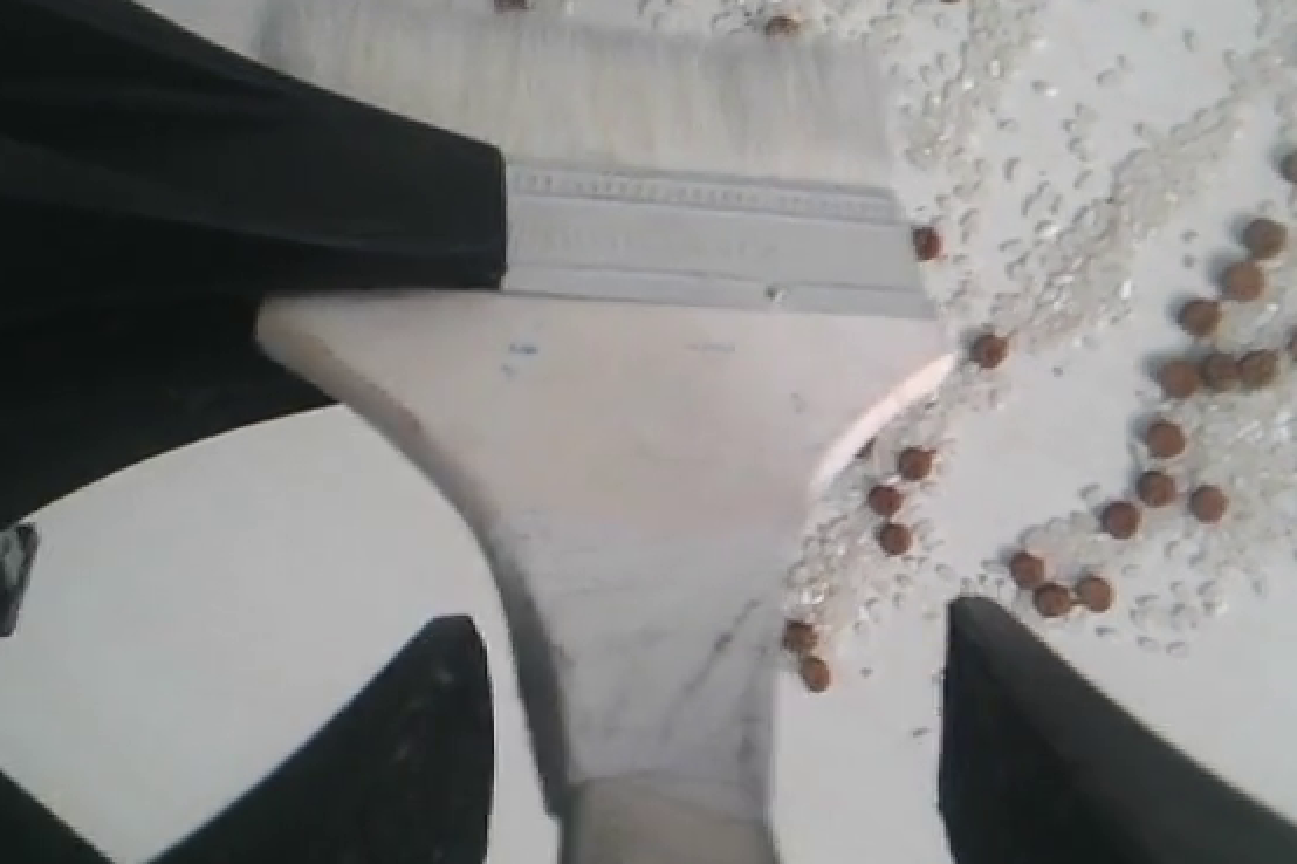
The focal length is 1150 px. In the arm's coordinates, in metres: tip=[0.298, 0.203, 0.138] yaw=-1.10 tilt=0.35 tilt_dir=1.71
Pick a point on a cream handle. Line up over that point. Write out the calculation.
Cream handle: pixel (652, 464)
Where the gripper would land: (708, 696)
Offset right in the picture: about -0.011 m
Offset up in the picture: about 0.021 m
Picture right, in the arm's axes = (cos(yaw), sin(yaw)) = (cos(-1.10), sin(-1.10)) = (0.454, -0.891)
Picture up, in the arm's axes = (-sin(yaw), cos(yaw)) = (0.891, 0.454)
Move = offset right * picture right + offset up * picture up = -0.011 * (0.454, -0.891) + 0.021 * (0.891, 0.454) = (0.014, 0.019) m
New position = tip + move = (0.298, 0.203) + (0.014, 0.019) = (0.312, 0.222) m
Length of the move = sqrt(0.014^2 + 0.019^2) = 0.024 m
Lined up to begin with (within 0.02 m)? 0.024 >= 0.02, so no
